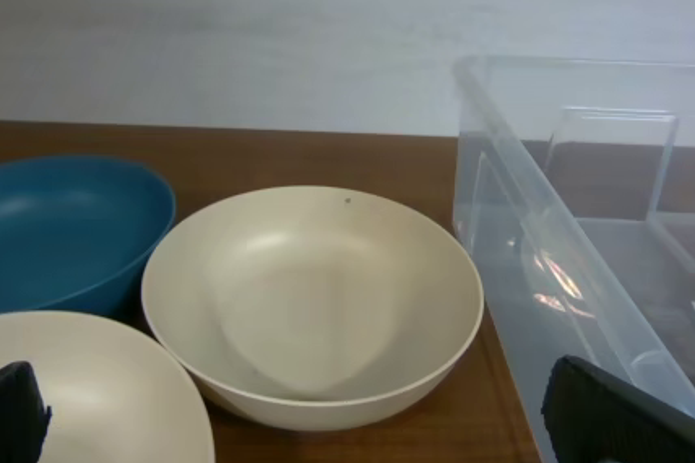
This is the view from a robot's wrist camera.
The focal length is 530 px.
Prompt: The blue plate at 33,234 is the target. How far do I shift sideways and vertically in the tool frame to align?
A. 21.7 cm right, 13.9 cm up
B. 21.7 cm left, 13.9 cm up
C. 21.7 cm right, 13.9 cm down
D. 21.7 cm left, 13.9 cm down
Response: D

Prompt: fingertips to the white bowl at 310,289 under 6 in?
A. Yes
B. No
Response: B

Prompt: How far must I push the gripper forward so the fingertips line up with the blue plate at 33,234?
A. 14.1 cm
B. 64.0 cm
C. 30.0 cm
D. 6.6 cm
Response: C

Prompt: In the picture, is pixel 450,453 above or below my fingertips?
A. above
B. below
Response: B

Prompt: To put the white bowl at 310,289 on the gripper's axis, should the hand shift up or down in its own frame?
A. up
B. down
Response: B

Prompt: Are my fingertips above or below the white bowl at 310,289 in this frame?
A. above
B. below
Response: B

